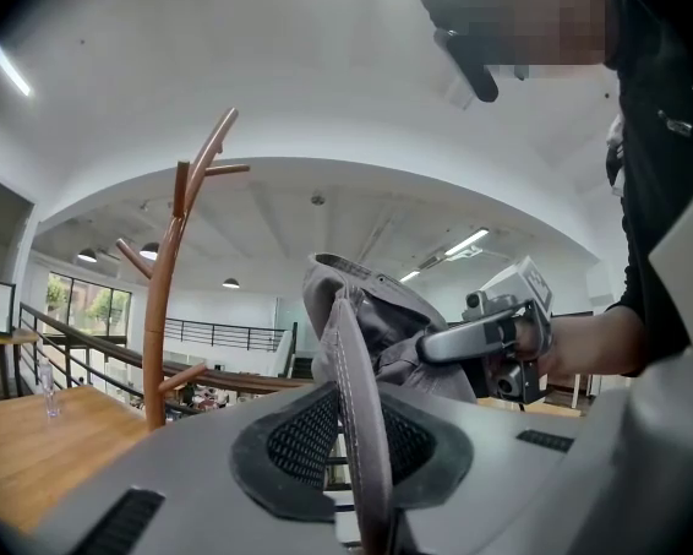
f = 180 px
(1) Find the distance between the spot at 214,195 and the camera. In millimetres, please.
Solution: I'd say 2714 millimetres.
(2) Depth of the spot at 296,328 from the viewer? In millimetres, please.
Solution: It's roughly 5766 millimetres from the lens.
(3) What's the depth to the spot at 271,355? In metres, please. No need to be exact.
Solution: Approximately 5.56 metres.
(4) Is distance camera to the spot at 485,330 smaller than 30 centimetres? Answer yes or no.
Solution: yes
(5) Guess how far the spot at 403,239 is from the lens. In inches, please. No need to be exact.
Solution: It's roughly 151 inches from the lens.
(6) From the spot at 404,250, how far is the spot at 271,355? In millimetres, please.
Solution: Approximately 5215 millimetres.
